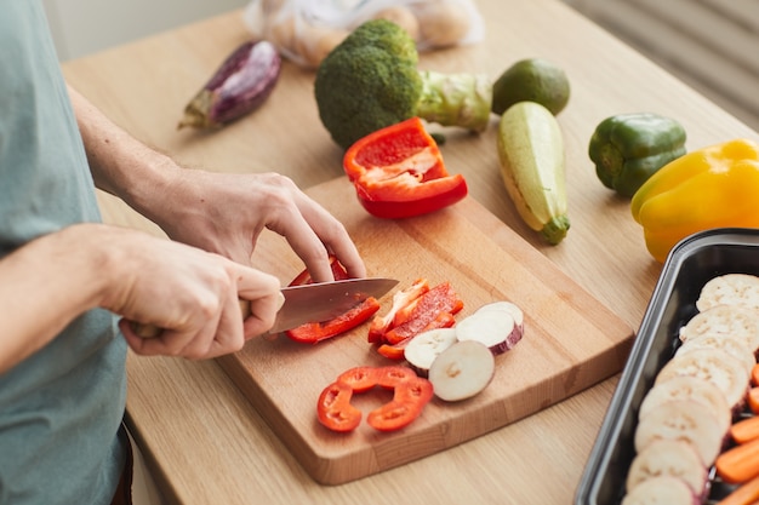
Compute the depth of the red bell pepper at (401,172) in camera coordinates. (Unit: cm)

It's 145.0 cm away.

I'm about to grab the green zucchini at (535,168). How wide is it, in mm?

60 mm wide.

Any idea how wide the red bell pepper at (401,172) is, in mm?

It's about 97 mm across.

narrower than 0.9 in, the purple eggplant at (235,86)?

no

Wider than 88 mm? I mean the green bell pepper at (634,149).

no

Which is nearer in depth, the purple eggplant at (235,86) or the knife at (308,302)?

The knife, I think.

